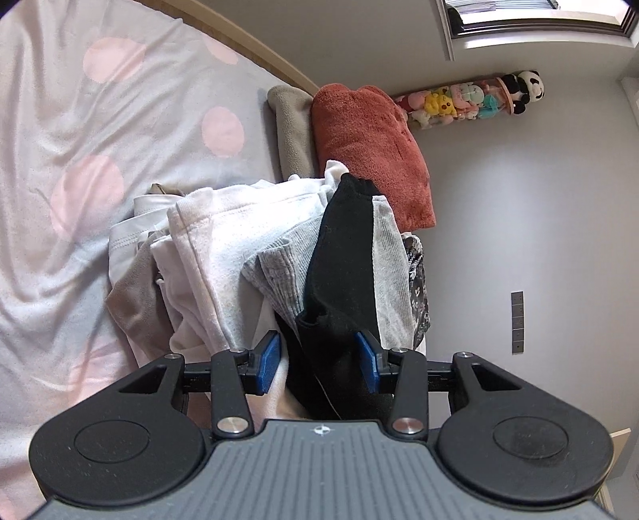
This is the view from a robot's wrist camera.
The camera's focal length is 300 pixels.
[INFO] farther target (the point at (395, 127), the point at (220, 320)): The point at (395, 127).
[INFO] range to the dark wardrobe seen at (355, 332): Dark wardrobe not found.
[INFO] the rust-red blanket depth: 15.7 in.
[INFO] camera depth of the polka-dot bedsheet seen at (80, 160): 6.5 in.
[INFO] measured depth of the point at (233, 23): 35.9 in.
